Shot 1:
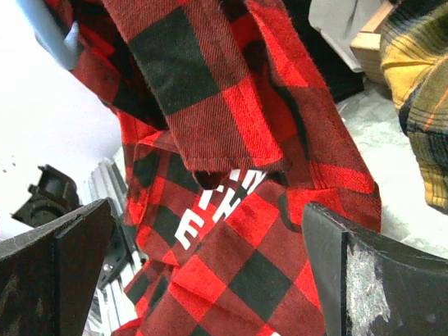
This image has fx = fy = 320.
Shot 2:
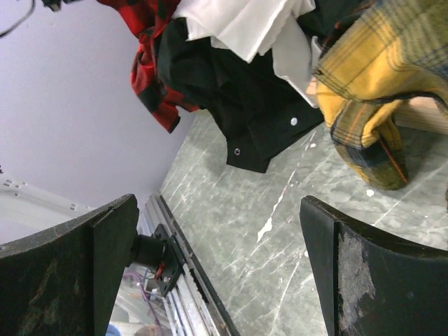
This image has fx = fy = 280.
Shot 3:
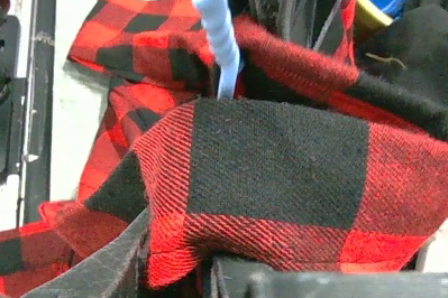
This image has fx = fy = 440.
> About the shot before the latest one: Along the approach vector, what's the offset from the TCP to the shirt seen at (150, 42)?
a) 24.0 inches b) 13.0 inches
b
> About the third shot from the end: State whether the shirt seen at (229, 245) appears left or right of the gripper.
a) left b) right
b
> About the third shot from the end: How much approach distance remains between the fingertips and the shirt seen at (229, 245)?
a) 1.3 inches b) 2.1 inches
a
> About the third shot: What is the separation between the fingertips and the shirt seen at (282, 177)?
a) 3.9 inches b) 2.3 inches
b
